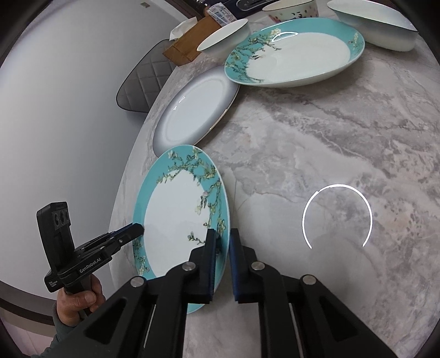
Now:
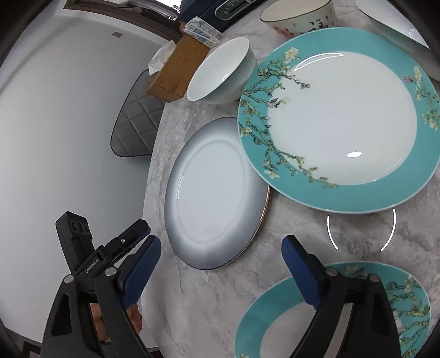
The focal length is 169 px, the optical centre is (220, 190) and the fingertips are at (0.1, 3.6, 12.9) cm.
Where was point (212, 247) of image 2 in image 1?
[183, 141]
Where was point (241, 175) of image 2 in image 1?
[220, 95]
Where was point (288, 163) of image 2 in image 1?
[252, 81]
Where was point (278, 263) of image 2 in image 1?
[235, 140]
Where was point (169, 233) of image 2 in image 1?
[154, 144]
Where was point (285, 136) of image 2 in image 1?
[255, 72]
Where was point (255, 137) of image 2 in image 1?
[235, 69]
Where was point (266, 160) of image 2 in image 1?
[238, 77]
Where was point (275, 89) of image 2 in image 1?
[258, 50]
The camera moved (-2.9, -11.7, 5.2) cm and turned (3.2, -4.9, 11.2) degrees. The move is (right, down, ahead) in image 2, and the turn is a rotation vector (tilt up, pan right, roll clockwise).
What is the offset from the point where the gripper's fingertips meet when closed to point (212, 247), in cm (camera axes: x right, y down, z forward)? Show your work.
Same point in image 1: (183, 141)
Lens distortion: small
With the camera's turn undone = (183, 141) rotated by (-3.2, 4.9, -11.2) degrees = (191, 158)
Disparity in y = 158 - 247 = -89 px
Pixels from centre = 158 - 190 = -32 px
Depth = (focal length × move down - pixels from centre × move ahead) / disparity = (169 × (-11.7) - (-32) × 5.2) / (-89) = (-1977.3 - (-166.4)) / (-89) = -1810.9 / (-89) = 20.3 cm
Right of the camera ≈ -0.9 cm
Down from the camera ≈ 7.0 cm
Offset = (right, down, depth) - fingertips = (-0.9, 7.0, 20.3) - (0.1, 3.6, 12.9) = (-1.0, 3.4, 7.4) cm
Would closing now pinch that exact spot? no
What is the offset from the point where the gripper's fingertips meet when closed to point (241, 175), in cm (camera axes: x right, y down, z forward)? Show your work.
Same point in image 1: (220, 95)
Lens distortion: too large to triangulate
Depth by eye ≈ 19.2 cm
Right of the camera = (x - centre x) × depth / focal length = (241 - 220) × 19.2 / 169 = 2.4 cm
Down from the camera = (y - centre y) × depth / focal length = (175 - 190) × 19.2 / 169 = -1.7 cm
Offset = (right, down, depth) - fingertips = (2.4, -1.7, 19.2) - (0.1, 3.6, 12.9) = (2.3, -5.3, 6.3) cm
Would closing now pinch that exact spot? no
